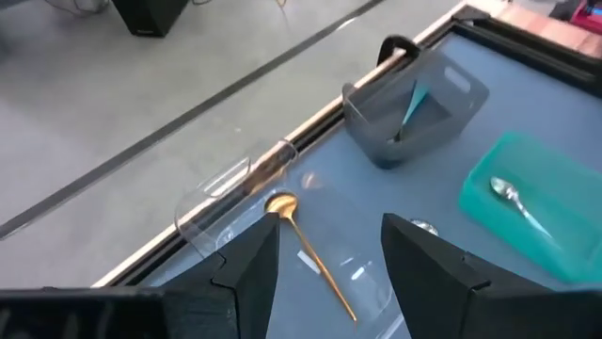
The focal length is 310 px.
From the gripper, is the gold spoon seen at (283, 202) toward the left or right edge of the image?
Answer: left
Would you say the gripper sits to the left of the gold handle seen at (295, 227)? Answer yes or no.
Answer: No
